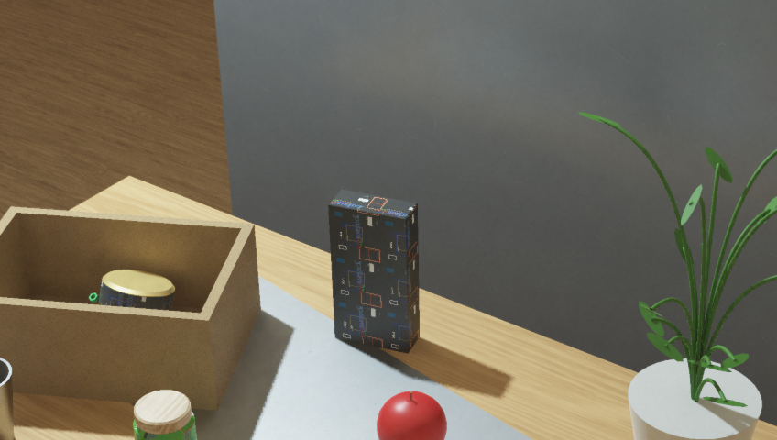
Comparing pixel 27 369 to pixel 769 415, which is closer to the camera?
pixel 27 369

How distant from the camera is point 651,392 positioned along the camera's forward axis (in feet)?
5.084

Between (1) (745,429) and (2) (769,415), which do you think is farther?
(2) (769,415)

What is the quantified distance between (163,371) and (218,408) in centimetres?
7.4

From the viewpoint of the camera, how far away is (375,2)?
2058 mm

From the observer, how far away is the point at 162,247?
186.2 centimetres

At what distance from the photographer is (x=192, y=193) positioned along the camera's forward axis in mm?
3891

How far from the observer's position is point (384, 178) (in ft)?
7.181

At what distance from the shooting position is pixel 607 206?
6.461 feet

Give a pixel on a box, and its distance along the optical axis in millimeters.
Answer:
(375, 269), 1770 millimeters

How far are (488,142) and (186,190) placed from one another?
1.969 meters

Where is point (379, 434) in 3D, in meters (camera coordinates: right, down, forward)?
(-0.009, 0.221, 1.630)

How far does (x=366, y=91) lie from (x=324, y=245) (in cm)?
29.0

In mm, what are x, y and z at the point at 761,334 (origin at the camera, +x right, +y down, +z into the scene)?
(452, 138, 1908)

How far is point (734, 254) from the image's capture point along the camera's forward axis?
58.31 inches

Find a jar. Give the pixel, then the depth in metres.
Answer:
[164,417], 1.550 metres

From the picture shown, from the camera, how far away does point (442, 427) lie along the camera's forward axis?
1.625 meters

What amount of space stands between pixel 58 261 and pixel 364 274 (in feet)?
1.279

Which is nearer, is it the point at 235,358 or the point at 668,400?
the point at 668,400
